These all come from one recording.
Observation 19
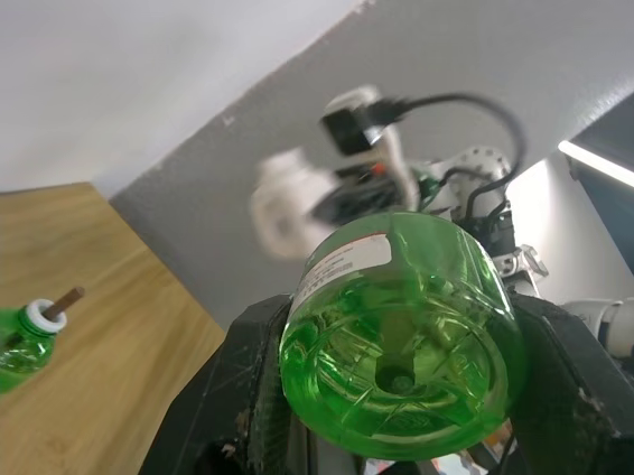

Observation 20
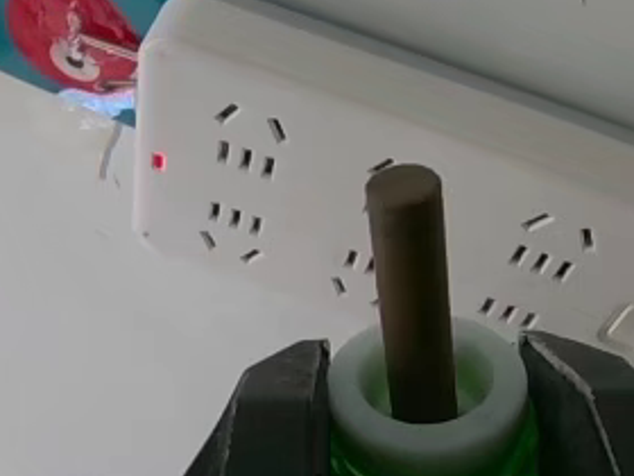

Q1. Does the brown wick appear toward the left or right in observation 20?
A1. right

